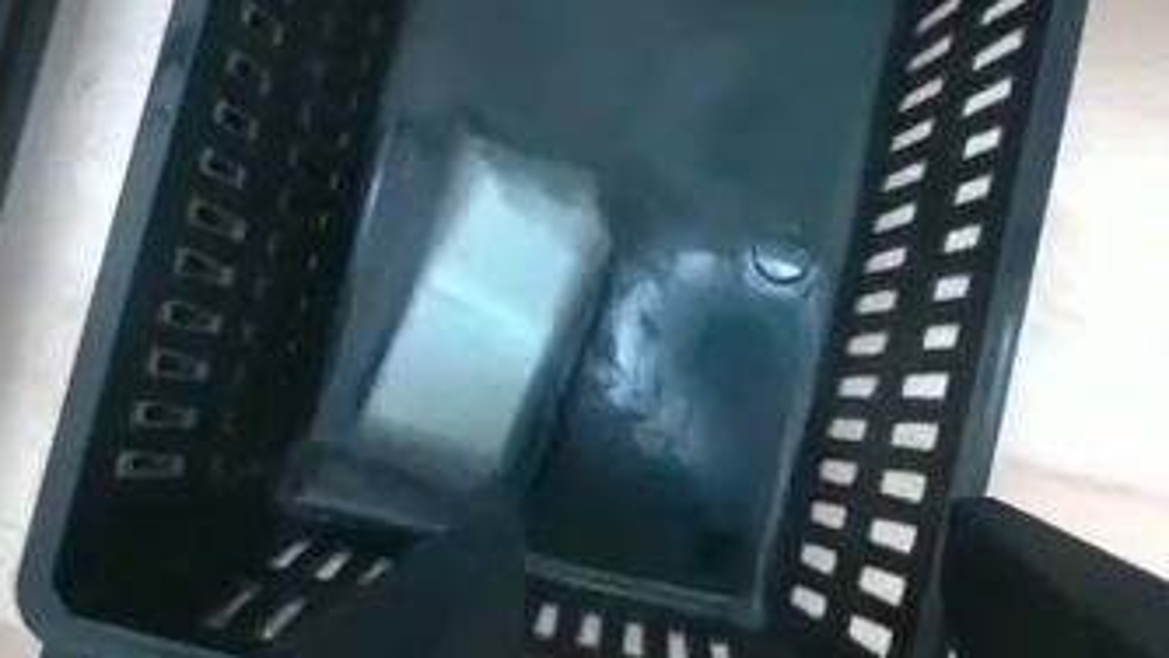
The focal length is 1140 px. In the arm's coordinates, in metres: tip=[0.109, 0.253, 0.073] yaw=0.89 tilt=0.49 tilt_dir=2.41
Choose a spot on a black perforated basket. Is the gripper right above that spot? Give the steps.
Black perforated basket: pixel (922, 239)
Where the gripper would land: (695, 536)
Offset right in the picture: about 0.032 m
Offset up in the picture: about 0.044 m
Picture right, in the arm's axes = (cos(yaw), sin(yaw)) = (cos(0.89), sin(0.89)) = (0.629, 0.777)
Picture up, in the arm's axes = (-sin(yaw), cos(yaw)) = (-0.777, 0.629)
Move = offset right * picture right + offset up * picture up = 0.032 * (0.629, 0.777) + 0.044 * (-0.777, 0.629) = (-0.014, 0.053) m
Target = tip + move = (0.109, 0.253) + (-0.014, 0.053) = (0.095, 0.306) m
Length of the move = sqrt((-0.014)^2 + 0.053^2) = 0.055 m
Lined up (within 0.02 m)? 0.055 >= 0.02, so no
